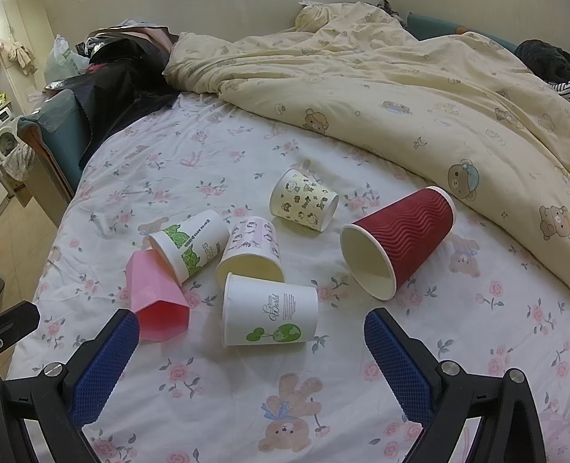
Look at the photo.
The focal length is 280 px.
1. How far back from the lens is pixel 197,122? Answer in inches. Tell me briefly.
Pixel 197,122 lies at roughly 23.9 inches from the camera.
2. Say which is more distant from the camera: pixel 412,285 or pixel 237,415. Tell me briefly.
From the camera's viewpoint, the farther of pixel 412,285 and pixel 237,415 is pixel 412,285.
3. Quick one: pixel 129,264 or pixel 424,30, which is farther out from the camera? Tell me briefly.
Between pixel 424,30 and pixel 129,264, the object deeper in the scene is pixel 424,30.
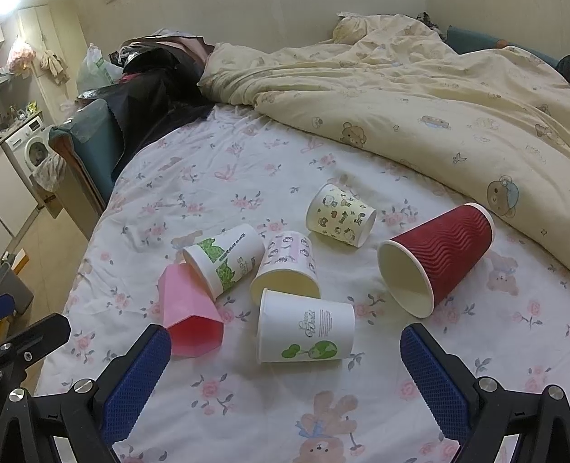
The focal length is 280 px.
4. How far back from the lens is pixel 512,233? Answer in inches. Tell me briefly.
Pixel 512,233 lies at roughly 11.2 inches from the camera.
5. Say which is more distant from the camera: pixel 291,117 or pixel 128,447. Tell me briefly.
From the camera's viewpoint, the farther of pixel 291,117 and pixel 128,447 is pixel 291,117.
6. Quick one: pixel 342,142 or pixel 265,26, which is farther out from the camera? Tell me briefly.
Between pixel 265,26 and pixel 342,142, the object deeper in the scene is pixel 265,26.
